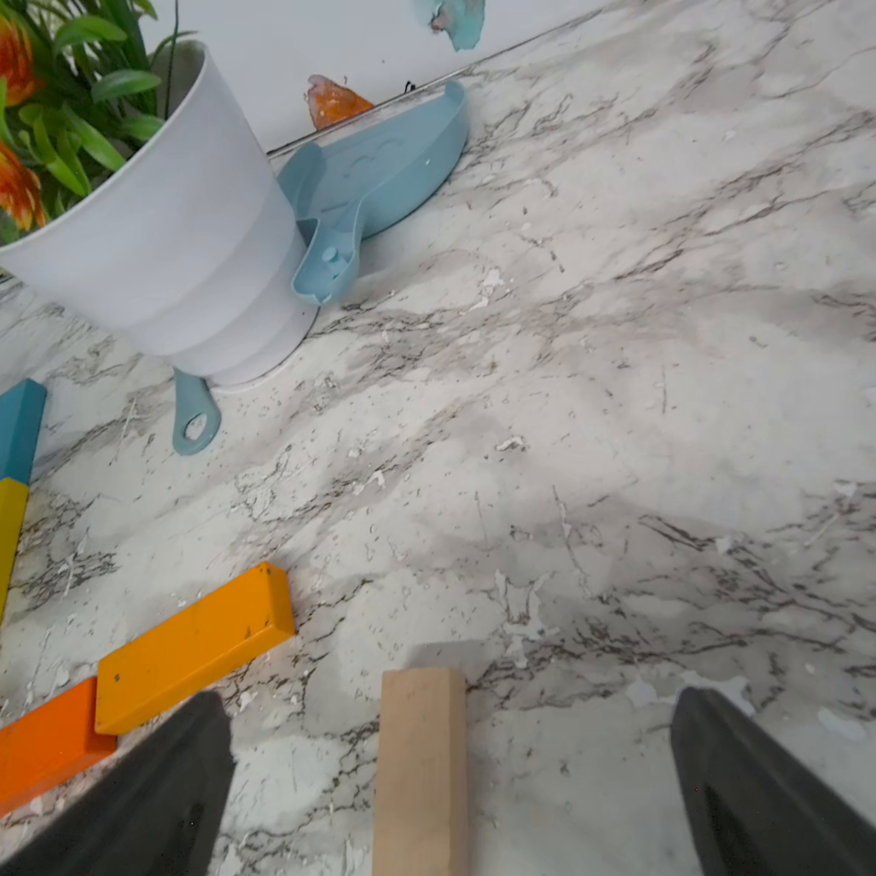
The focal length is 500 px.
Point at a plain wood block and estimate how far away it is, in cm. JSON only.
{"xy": [418, 777], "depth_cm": 14.8}
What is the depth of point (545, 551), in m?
0.179
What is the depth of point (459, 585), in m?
0.185
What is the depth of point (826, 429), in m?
0.163
